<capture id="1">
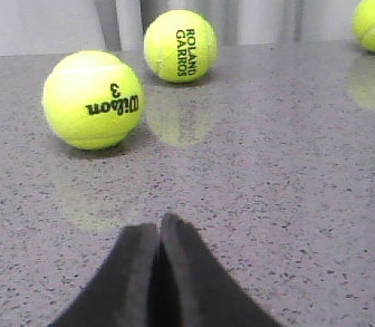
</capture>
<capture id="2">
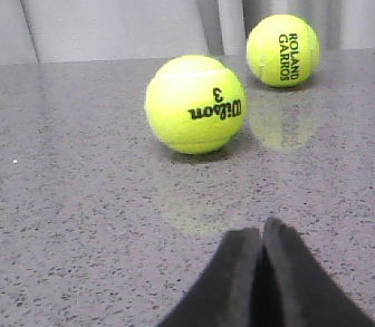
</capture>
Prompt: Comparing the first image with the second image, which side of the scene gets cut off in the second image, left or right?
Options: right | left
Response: right

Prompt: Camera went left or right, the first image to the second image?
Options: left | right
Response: left

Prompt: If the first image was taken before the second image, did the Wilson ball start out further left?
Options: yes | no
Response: yes

